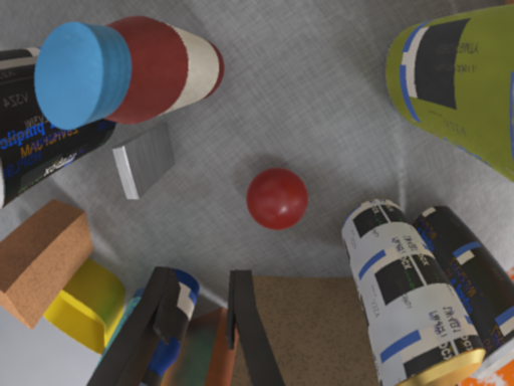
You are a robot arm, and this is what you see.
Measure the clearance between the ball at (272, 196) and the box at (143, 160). approx. 2.2 inches
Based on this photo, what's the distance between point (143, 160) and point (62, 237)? approx. 5.3 inches
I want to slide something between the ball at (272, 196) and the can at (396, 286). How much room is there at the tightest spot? approx. 1.5 inches
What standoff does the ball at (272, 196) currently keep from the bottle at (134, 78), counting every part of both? approx. 2.3 inches
